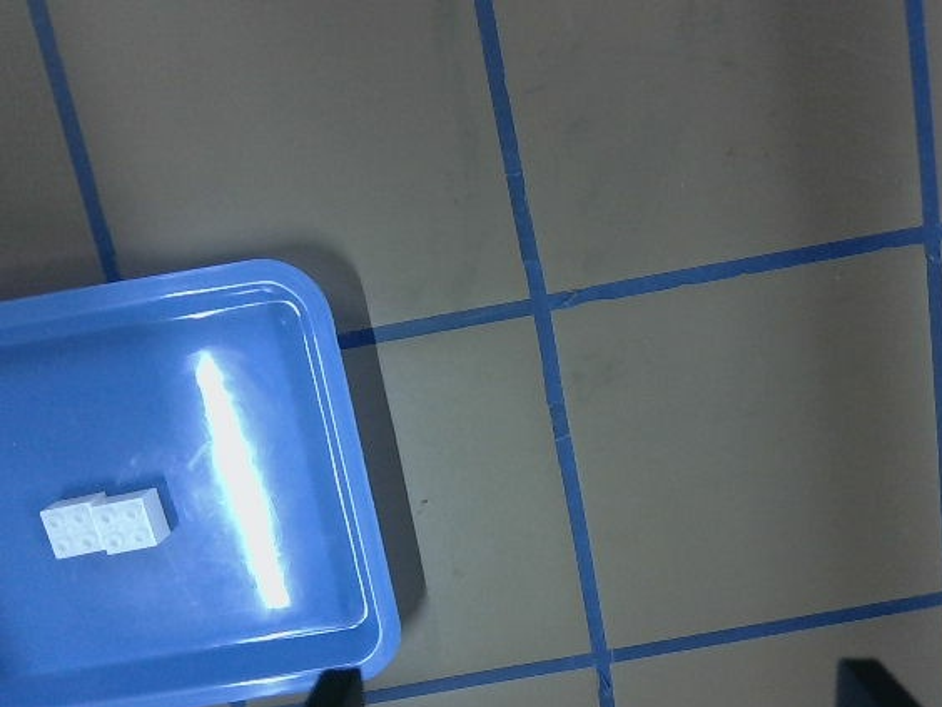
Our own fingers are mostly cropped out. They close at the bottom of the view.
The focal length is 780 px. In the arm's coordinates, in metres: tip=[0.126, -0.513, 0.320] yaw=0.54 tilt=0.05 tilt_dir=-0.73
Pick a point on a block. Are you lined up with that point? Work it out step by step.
Block: at (69, 518)
Spot straight below the gripper: (550, 412)
Offset right in the picture ≈ -0.294 m
Offset up in the picture ≈ -0.053 m
Picture right, in the arm's axes = (cos(yaw), sin(yaw)) = (cos(0.54), sin(0.54)) = (0.858, 0.514)
Picture up, in the arm's axes = (-sin(yaw), cos(yaw)) = (-0.514, 0.858)
Move = offset right × picture right + offset up × picture up = -0.294 × (0.858, 0.514) + (-0.053) × (-0.514, 0.858) = (-0.225, -0.197) m
Goal = tip + move = (0.126, -0.513) + (-0.225, -0.197) = (-0.099, -0.710) m
Distance to move = √((-0.225)² + (-0.197)²) = 0.299 m
Lined up (within 0.02 m)? 0.299 ≥ 0.02, so no
